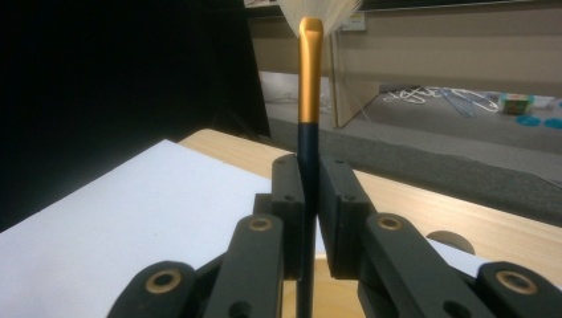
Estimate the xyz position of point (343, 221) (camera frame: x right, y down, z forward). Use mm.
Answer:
(16, 16, 75)

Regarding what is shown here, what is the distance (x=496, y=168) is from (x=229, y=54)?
53.16 inches

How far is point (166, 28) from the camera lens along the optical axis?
1.147 metres

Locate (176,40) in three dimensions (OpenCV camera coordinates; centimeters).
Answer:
(-43.3, -49.5, 120.0)

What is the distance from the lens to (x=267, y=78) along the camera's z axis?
8.300ft

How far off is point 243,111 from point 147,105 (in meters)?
0.511

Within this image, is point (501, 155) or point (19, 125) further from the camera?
point (501, 155)

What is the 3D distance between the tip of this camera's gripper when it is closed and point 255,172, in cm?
37.4

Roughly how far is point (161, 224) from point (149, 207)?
50mm

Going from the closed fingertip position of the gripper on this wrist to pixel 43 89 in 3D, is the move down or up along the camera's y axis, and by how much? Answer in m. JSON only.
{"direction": "up", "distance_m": 0.204}

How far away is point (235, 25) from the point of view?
124.4cm

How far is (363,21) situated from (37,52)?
50.85 inches

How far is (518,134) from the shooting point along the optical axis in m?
1.506

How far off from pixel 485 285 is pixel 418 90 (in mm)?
2307

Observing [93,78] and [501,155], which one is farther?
[501,155]

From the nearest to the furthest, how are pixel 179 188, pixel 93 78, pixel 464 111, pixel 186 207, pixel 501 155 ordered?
pixel 186 207 < pixel 179 188 < pixel 93 78 < pixel 501 155 < pixel 464 111

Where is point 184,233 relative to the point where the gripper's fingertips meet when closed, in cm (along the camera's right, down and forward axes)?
(-13.3, 9.1, 26.1)

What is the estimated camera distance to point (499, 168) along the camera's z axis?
1324 millimetres

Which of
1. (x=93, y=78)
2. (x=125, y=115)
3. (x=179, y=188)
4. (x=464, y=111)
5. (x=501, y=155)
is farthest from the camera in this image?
(x=464, y=111)

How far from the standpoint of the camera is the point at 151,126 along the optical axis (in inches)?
45.79

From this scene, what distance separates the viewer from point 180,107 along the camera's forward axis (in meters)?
1.284

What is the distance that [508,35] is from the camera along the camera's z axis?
1139 millimetres

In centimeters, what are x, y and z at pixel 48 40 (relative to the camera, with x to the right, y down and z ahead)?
(-65.6, -33.5, 80.9)

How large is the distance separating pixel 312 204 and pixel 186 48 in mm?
1329

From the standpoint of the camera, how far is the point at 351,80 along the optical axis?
1621mm

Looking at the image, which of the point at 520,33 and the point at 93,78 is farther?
the point at 520,33

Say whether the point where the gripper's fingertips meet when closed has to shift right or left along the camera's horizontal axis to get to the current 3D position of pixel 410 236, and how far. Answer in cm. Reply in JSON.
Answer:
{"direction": "right", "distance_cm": 2.0}
